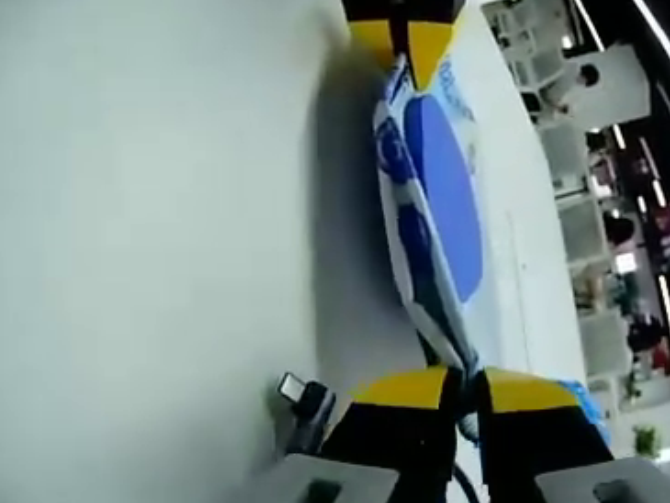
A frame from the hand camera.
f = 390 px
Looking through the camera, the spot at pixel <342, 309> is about 149 millimetres away.
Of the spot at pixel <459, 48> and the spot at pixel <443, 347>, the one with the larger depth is the spot at pixel <459, 48>.
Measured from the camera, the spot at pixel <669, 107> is 3298 millimetres away.
